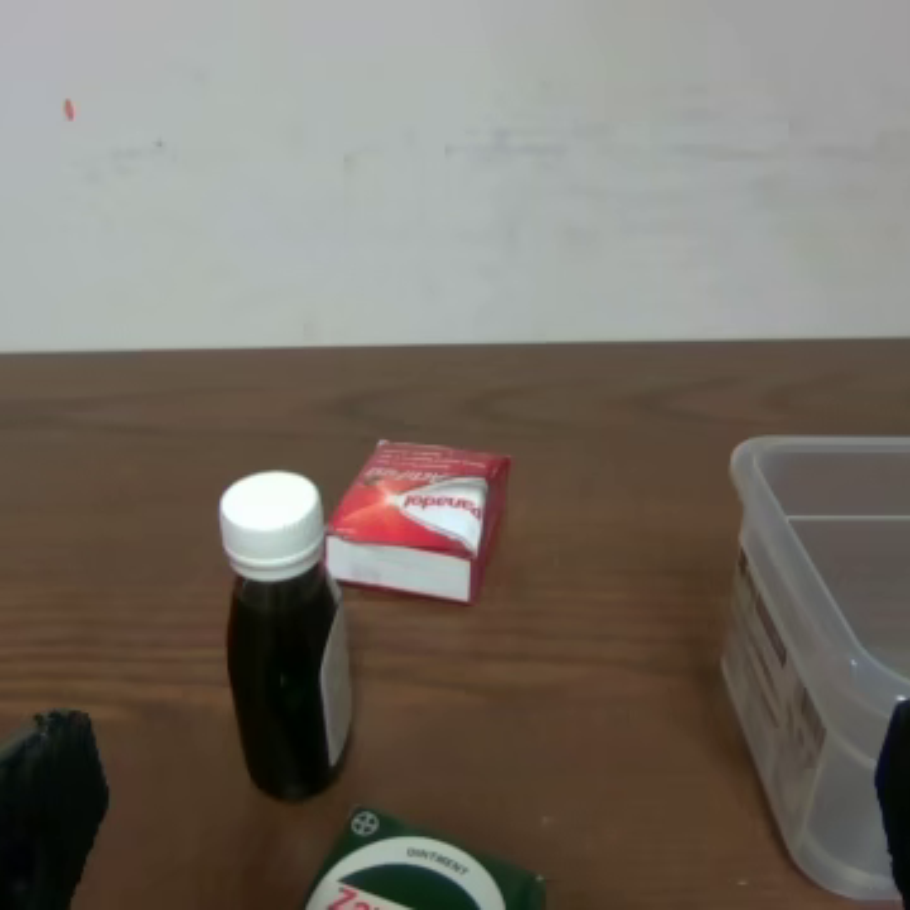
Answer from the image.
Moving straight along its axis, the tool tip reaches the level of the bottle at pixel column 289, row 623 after 13.0 centimeters.
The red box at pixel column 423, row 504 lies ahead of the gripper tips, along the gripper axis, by 25.8 centimeters.
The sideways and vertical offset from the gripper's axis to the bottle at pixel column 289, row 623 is 5.5 centimeters to the left and 8.2 centimeters down.
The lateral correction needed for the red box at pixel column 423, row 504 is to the left.
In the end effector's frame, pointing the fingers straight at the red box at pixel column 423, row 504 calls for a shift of 2.3 centimeters to the left and 11.3 centimeters down.
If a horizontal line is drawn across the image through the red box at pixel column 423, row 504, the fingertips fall below it.
